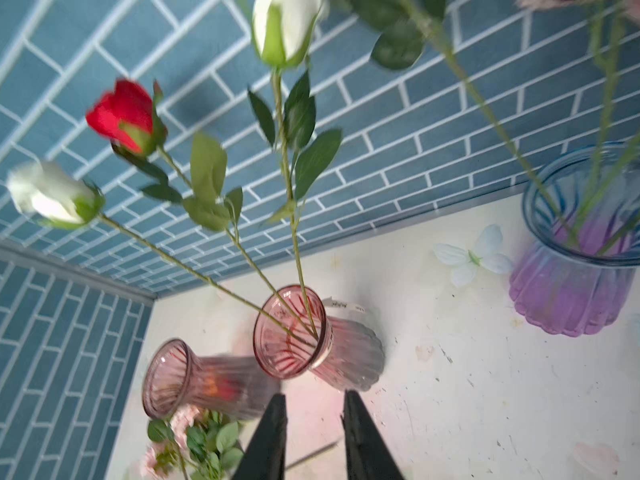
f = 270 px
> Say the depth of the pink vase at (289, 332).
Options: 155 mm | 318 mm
318 mm
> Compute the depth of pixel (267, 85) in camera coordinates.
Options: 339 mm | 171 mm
339 mm
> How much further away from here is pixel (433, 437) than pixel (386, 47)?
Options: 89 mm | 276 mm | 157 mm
157 mm
